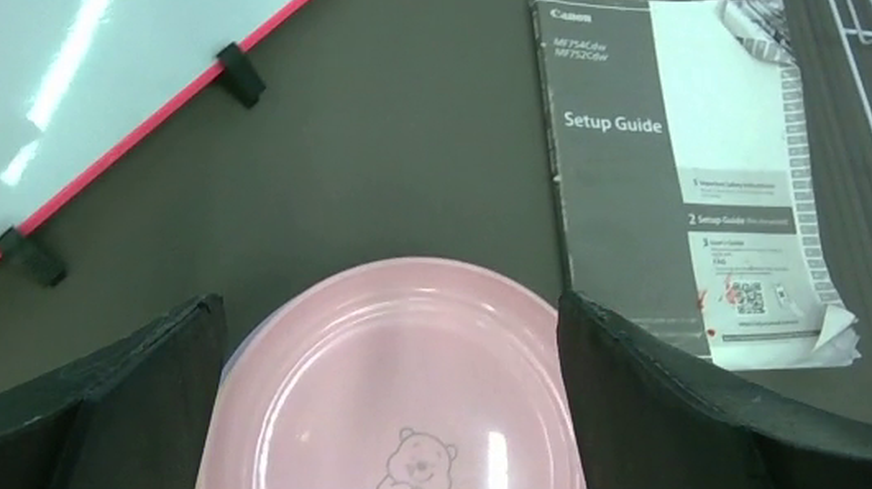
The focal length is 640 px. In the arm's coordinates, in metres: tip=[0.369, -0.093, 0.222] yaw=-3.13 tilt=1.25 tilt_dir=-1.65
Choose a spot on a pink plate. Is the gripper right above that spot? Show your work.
Pink plate: pixel (393, 466)
Where the gripper would land: (308, 388)
Error right in the picture ≈ 0.043 m
Error up in the picture ≈ -0.033 m
Picture right, in the arm's axes = (cos(yaw), sin(yaw)) = (cos(-3.13), sin(-3.13)) = (-1.000, -0.012)
Picture up, in the arm's axes = (-sin(yaw), cos(yaw)) = (0.012, -1.000)
Move = error right · picture right + error up · picture up = 0.043 · (-1.000, -0.012) + (-0.033) · (0.012, -1.000) = (-0.043, 0.032) m
Goal = tip + move = (0.369, -0.093) + (-0.043, 0.032) = (0.326, -0.061) m
Length of the move = √((-0.043)² + 0.032²) = 0.054 m
Lined up (within 0.02 m)? 0.054 ≥ 0.02, so no
